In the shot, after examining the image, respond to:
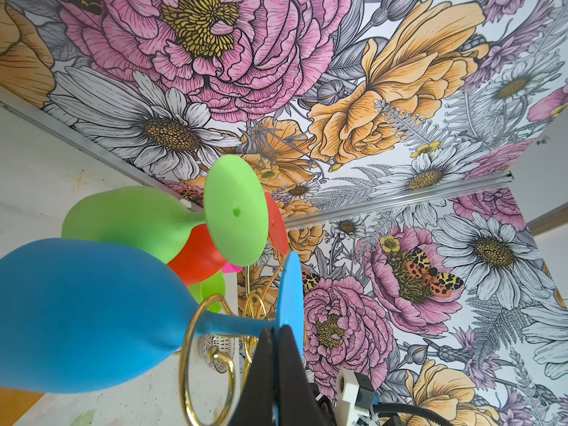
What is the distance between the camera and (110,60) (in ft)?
1.054

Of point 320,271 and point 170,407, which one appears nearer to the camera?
point 170,407

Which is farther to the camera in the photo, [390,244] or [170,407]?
[390,244]

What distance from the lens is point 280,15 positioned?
0.303 m

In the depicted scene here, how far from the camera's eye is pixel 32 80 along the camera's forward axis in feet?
1.090

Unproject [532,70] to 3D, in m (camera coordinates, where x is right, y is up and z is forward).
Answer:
(0.452, 0.242, 0.442)

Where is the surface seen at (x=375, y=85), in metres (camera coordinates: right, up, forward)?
(0.163, 0.213, 0.426)

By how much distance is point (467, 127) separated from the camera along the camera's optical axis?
568 mm

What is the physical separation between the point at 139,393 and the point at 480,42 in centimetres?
80.3

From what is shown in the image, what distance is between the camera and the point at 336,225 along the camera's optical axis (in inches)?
36.10

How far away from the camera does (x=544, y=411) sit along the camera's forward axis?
2.063ft

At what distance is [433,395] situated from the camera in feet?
2.288

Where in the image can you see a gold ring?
[231,378]

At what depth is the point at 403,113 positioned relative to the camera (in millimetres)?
498

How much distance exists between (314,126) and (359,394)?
0.439 meters

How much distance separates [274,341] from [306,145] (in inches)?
19.79

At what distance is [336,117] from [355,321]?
61.9cm

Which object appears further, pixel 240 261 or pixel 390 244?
pixel 390 244
